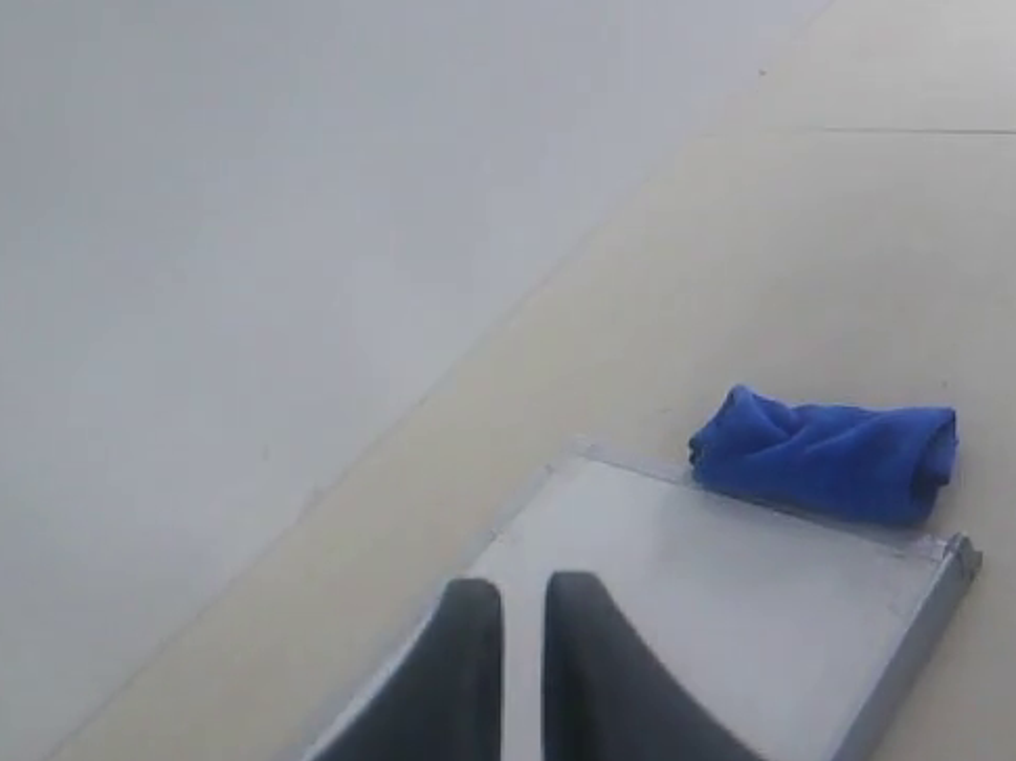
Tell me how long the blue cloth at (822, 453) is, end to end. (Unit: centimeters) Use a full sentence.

The estimated length of the blue cloth at (822, 453) is 16 cm.

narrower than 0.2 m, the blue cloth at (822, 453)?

yep

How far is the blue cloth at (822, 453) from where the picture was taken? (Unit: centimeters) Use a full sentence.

The depth of the blue cloth at (822, 453) is 62 cm.

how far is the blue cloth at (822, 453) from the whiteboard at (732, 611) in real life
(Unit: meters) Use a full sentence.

The distance separating the whiteboard at (732, 611) and the blue cloth at (822, 453) is roughly 0.11 m.

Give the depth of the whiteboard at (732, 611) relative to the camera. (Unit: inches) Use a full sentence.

The estimated depth of the whiteboard at (732, 611) from the camera is 23 in.

